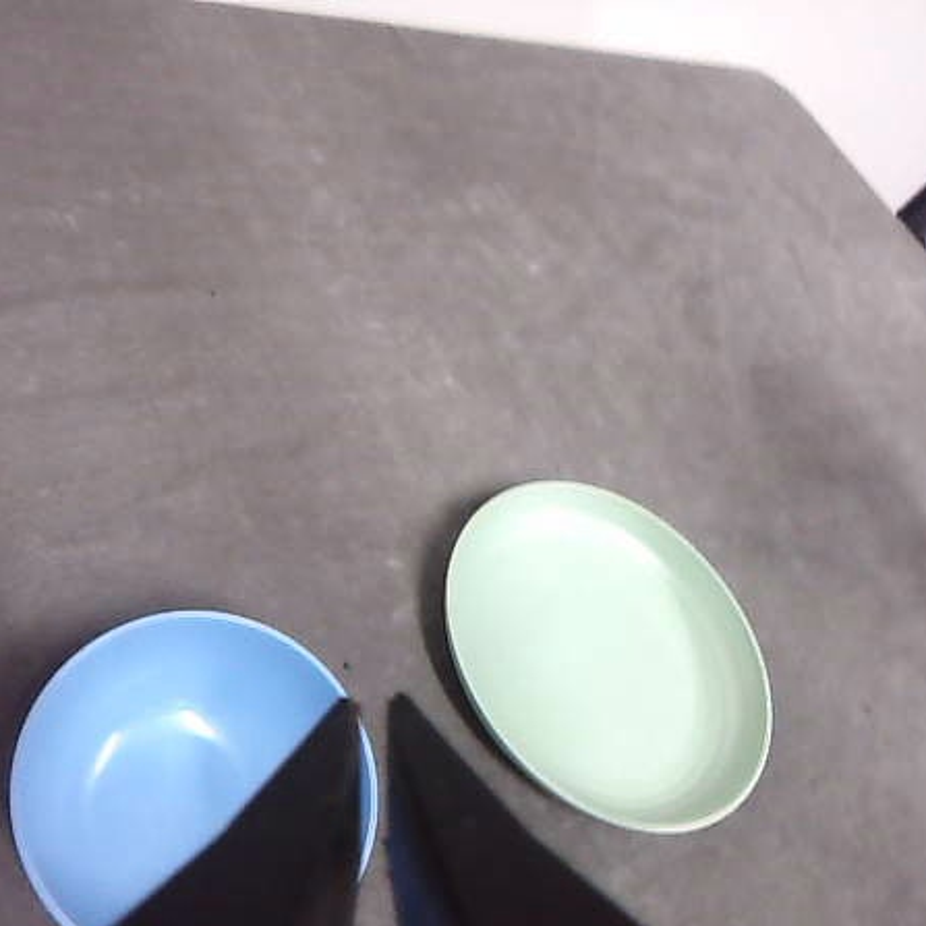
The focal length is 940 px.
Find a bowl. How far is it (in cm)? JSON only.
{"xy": [175, 715], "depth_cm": 40.5}
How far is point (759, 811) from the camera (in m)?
0.514
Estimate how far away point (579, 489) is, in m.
0.559
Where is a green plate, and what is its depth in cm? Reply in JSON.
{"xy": [605, 653], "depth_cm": 52.5}
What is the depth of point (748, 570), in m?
0.617
